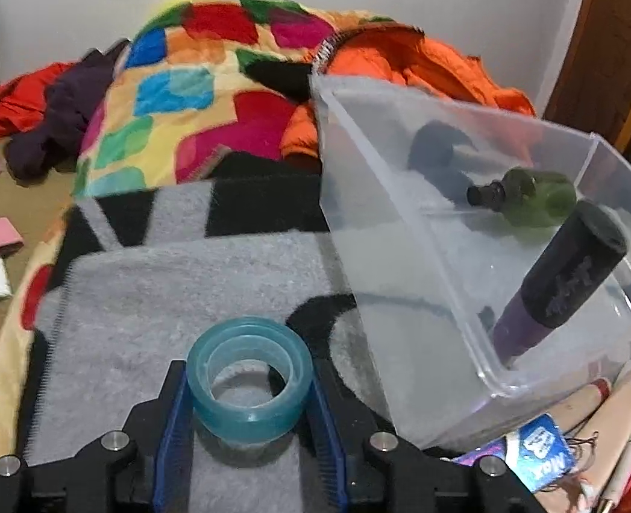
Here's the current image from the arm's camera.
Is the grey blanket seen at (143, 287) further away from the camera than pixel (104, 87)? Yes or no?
no
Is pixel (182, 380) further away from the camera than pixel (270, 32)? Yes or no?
no
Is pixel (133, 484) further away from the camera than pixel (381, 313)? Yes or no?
no
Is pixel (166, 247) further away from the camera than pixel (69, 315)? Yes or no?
yes
